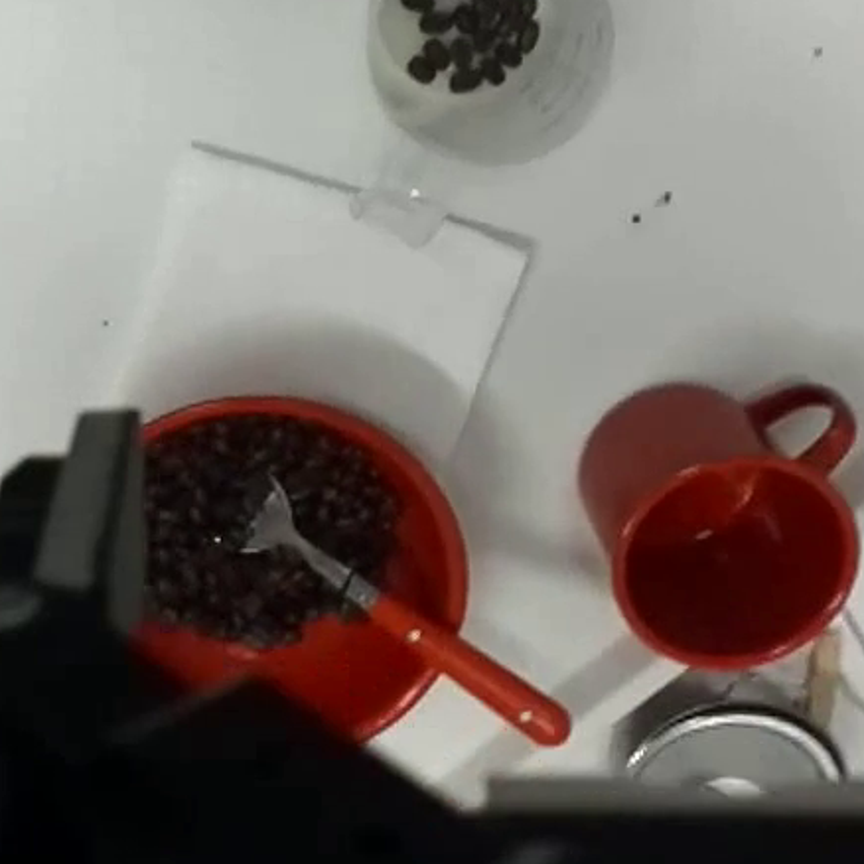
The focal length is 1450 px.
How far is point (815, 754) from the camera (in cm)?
62.7
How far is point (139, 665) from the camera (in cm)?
11.0
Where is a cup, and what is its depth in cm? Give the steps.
Location: (722, 521)
Edge pixels: (718, 391), (718, 667)
Size in pixels = 667 - 391 = 276 px
True size ≈ 11.0 cm
Distance = focal length · true size / size in pixels = 1450 · 11.0 / 276 = 57.8 cm
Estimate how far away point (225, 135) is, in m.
0.576
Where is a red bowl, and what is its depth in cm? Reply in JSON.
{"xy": [346, 669], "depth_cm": 62.8}
